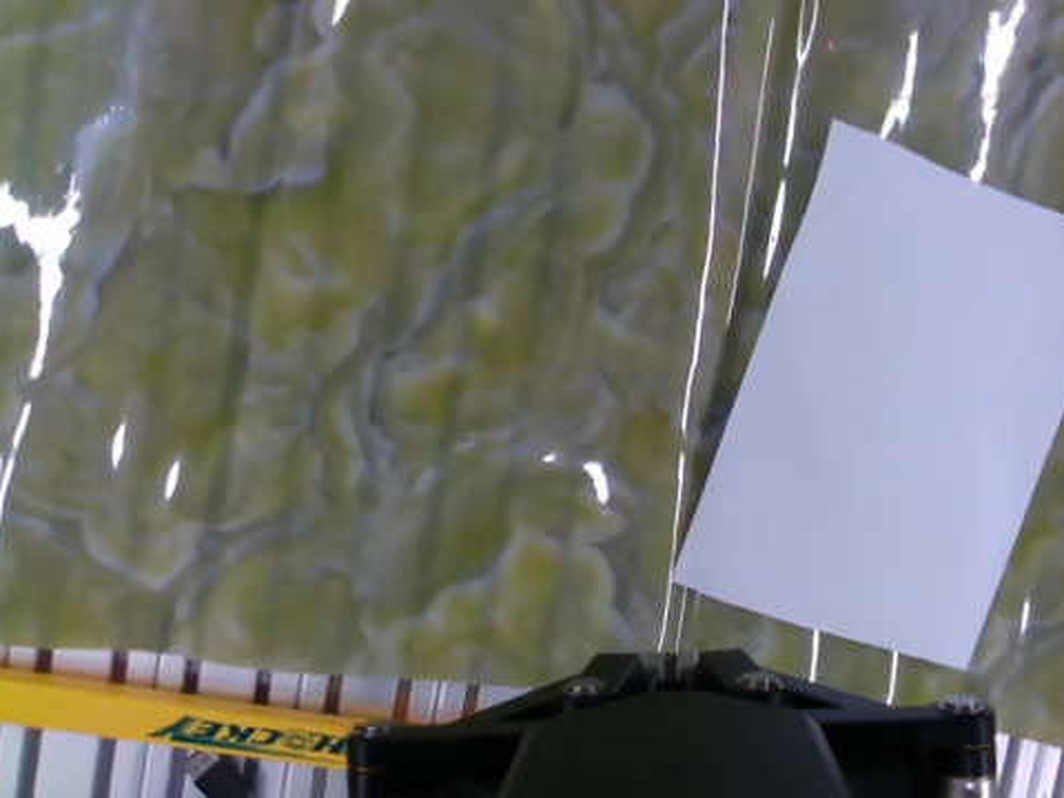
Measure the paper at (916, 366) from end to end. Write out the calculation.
Actual span ≈ 29.7 cm
Edges: (823, 629), (981, 186)
Span in the image = √((981 − 823)² + (629 − 186)²) = 470 px
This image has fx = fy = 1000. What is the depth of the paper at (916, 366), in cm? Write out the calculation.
Depth = focal length × actual span ÷ span in the image = 1000 × 29.7 ÷ 470 = 63.2 cm
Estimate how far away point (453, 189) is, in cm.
57.7
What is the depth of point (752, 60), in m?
0.593
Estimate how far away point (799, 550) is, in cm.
63.5
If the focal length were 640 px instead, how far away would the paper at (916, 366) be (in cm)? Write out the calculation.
Depth = focal length × actual span ÷ span in the image = 640 × 29.7 ÷ 470 = 40.4 cm
